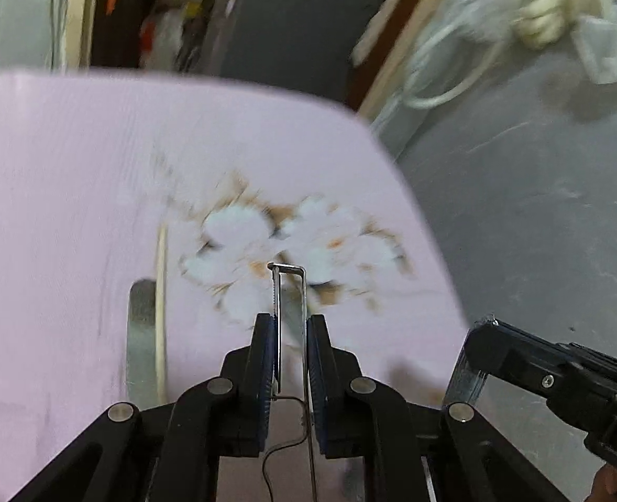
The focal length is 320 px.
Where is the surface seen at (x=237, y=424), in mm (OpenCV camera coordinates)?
(-17, 42, 69)

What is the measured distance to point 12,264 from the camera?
13.6cm

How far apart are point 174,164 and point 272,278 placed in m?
0.123

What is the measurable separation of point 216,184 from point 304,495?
8.80 inches

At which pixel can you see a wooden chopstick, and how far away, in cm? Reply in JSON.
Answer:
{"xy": [161, 296], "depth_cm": 17.5}

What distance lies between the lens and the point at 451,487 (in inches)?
2.04

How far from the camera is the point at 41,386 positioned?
0.368ft

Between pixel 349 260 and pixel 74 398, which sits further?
pixel 349 260

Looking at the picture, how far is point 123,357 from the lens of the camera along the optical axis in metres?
0.144

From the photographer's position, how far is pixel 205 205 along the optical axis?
0.228 metres

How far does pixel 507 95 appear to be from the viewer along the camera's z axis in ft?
1.668

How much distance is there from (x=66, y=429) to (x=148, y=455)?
0.098m

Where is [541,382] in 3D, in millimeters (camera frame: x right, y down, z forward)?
(84, 47, 86)

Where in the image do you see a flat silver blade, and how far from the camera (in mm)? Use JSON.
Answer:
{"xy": [142, 327], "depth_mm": 158}

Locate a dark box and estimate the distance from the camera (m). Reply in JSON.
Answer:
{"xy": [294, 28], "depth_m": 0.820}

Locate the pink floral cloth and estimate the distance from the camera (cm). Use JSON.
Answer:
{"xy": [32, 217], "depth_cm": 15.7}

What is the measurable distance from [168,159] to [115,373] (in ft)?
0.566

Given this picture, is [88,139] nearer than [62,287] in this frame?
No

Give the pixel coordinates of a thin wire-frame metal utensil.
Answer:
(305,296)

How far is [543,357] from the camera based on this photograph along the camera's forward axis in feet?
0.296

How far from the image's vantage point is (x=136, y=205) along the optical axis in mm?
202

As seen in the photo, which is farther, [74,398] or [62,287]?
[62,287]
